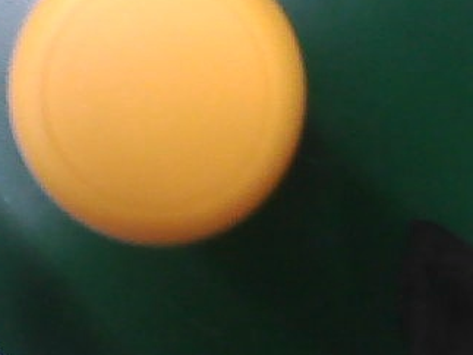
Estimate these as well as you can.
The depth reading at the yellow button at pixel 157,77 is 4 in.
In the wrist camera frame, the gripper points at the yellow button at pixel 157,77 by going up.
